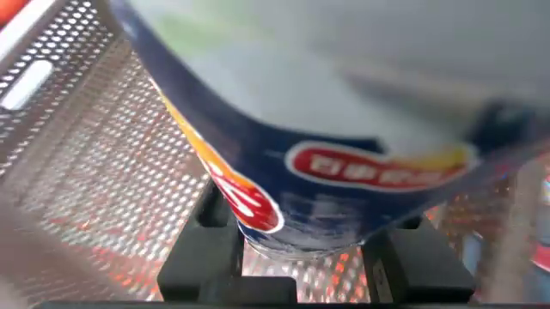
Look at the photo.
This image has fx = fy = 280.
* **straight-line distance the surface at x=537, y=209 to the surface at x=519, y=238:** 0.9 in
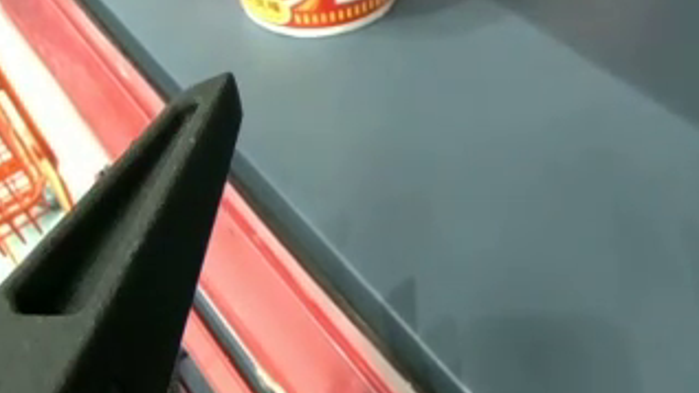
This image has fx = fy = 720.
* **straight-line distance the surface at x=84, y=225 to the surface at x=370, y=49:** 6.7 in
